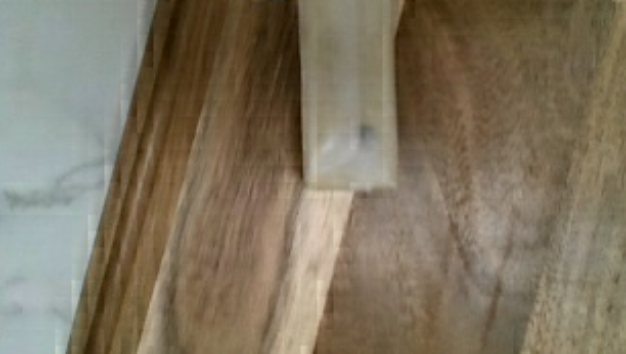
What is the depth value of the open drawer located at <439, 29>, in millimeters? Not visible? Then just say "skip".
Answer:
skip
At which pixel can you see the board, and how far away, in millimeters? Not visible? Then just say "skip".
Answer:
<489, 258>, 233 mm
